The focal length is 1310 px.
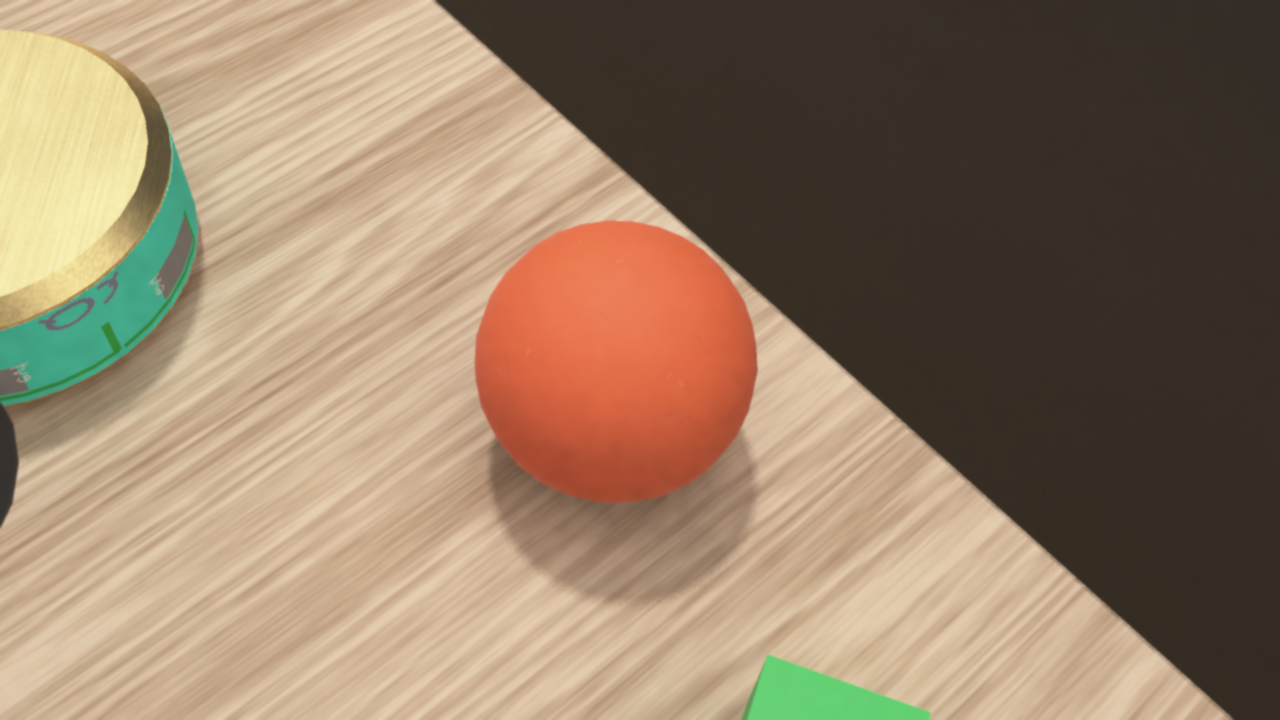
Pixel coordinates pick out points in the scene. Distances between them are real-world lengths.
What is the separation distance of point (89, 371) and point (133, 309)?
16 mm

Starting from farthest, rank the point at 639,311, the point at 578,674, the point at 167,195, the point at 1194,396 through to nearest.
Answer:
the point at 1194,396 > the point at 167,195 > the point at 578,674 > the point at 639,311

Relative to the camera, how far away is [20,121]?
0.916 ft

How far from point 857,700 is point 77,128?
0.650ft

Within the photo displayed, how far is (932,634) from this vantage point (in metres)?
0.27

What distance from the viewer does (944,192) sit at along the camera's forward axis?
0.44 m

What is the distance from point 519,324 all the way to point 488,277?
0.07 meters

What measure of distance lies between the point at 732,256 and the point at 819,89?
0.397 ft

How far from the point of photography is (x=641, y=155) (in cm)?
57.6

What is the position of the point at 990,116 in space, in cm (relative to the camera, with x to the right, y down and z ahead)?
(10.7, -7.4, 40.1)

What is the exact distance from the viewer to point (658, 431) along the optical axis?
0.24 meters

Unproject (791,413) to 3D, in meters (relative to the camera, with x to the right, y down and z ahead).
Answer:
(0.034, 0.012, 0.293)

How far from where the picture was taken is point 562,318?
238 mm

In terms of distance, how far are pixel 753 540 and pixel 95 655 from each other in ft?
0.43

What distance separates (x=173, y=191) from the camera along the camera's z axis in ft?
0.93

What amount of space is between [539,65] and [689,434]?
1.288 ft

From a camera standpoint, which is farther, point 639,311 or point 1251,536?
point 1251,536

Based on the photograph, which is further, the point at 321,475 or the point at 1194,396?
the point at 1194,396

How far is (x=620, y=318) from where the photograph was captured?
237 mm

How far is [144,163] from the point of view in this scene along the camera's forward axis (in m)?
0.28

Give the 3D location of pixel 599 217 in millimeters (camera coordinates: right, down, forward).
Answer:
(-10, -35, 320)

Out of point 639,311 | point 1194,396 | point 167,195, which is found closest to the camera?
point 639,311

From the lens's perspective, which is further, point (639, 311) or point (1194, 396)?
point (1194, 396)
